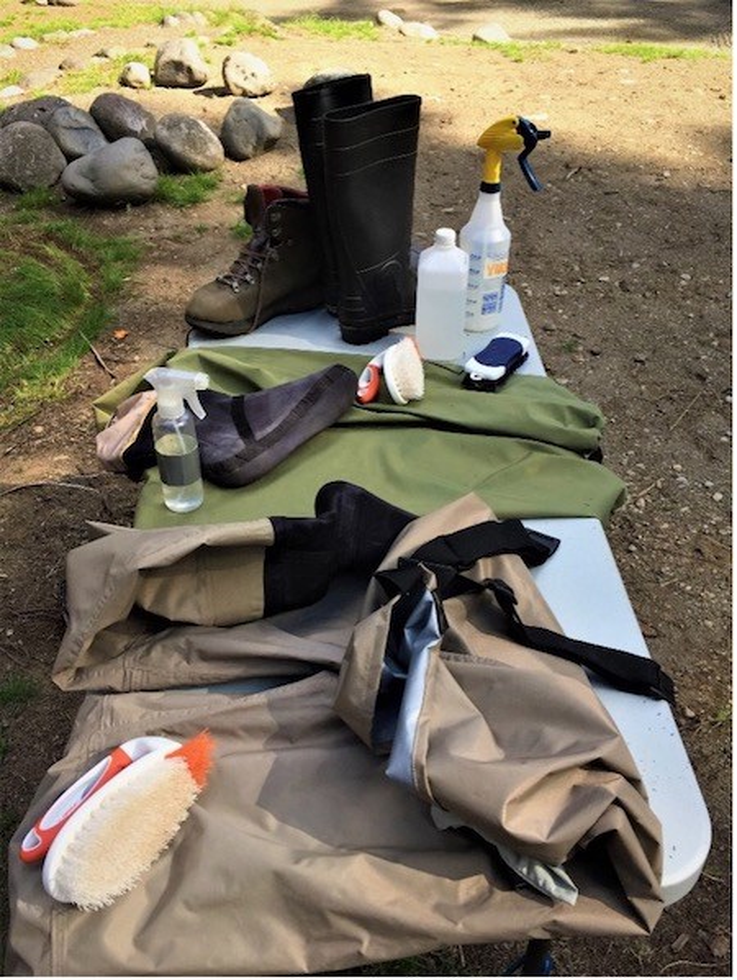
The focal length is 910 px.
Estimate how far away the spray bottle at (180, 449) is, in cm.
158.1
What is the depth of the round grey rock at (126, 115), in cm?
478.1
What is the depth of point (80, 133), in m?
4.617
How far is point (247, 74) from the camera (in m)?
5.508
